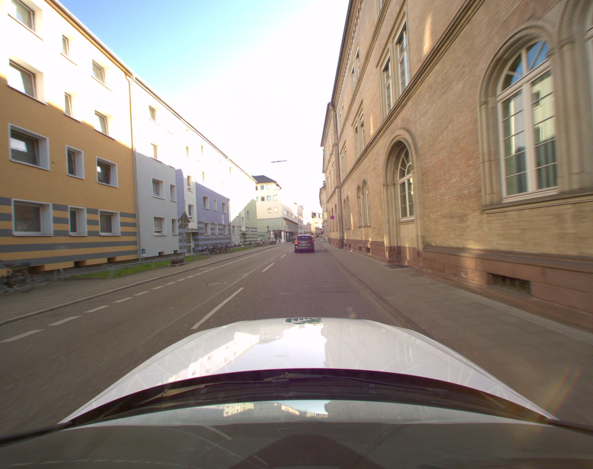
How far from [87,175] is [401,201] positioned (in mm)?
15236

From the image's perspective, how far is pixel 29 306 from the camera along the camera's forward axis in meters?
5.79

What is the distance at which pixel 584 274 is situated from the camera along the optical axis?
113 inches

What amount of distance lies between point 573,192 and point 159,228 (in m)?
19.7

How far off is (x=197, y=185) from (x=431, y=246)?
2128 centimetres

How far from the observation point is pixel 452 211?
17.9 feet

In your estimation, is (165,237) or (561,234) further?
(165,237)

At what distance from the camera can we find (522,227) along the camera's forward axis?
3.72m

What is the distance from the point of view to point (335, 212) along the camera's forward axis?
957 inches

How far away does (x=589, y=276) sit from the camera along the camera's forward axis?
2.81 metres

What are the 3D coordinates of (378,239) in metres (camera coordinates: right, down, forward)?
(3.92, 0.30, 11.10)

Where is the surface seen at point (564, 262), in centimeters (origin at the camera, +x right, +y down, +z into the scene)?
(367, 40, 308)

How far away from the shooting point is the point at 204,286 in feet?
23.4

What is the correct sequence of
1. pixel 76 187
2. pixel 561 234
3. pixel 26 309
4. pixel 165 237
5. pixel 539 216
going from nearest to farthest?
1. pixel 561 234
2. pixel 539 216
3. pixel 26 309
4. pixel 76 187
5. pixel 165 237

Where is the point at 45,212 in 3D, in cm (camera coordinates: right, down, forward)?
(-1087, -86, 947)

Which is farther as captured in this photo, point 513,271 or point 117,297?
point 117,297

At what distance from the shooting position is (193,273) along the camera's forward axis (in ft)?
34.5

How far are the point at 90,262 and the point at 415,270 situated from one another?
48.1 feet

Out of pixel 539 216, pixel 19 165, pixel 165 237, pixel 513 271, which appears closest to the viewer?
pixel 539 216

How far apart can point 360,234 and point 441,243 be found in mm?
8913

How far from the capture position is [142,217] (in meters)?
14.7

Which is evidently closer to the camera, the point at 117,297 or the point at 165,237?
the point at 117,297

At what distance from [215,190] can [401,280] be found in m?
24.1
